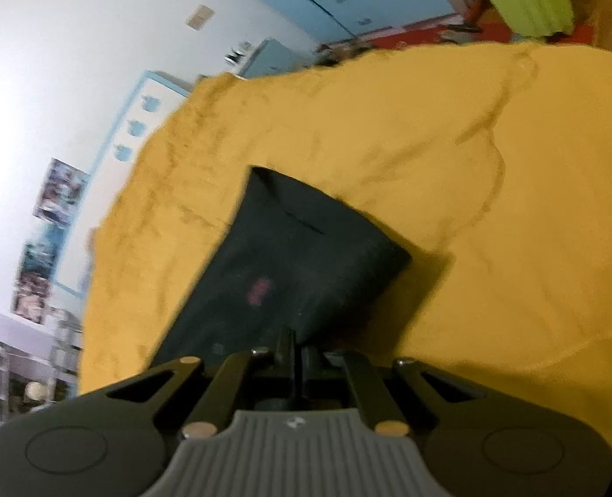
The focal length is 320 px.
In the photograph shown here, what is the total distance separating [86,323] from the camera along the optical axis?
134.3cm

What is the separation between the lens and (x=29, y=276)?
5.718 ft

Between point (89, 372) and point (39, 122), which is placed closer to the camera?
point (89, 372)

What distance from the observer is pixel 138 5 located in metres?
1.371

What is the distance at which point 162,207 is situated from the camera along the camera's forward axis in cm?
109.5

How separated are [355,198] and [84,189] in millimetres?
2109

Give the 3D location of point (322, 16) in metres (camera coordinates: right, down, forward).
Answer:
(0.102, -1.307, 1.502)

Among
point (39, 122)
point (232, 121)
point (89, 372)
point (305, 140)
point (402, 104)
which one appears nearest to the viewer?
point (402, 104)

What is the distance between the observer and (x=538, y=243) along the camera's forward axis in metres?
0.114

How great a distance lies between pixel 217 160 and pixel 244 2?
1.606 metres

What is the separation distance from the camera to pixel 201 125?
1215mm

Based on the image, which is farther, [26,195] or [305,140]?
[26,195]

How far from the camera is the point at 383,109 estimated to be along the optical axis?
0.835 ft

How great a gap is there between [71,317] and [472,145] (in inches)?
103.75

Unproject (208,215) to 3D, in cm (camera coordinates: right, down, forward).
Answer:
(-17.8, -6.1, 58.1)

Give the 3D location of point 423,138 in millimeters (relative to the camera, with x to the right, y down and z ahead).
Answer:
(76, -71, 194)

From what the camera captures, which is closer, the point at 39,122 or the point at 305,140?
the point at 305,140

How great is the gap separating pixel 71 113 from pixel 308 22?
156.0cm

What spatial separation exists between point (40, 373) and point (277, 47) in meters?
2.879

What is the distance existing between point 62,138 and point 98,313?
1164 millimetres

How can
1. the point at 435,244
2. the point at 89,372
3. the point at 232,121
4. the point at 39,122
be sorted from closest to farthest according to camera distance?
the point at 435,244, the point at 232,121, the point at 89,372, the point at 39,122

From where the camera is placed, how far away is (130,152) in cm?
173.2

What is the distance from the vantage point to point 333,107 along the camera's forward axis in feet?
1.119
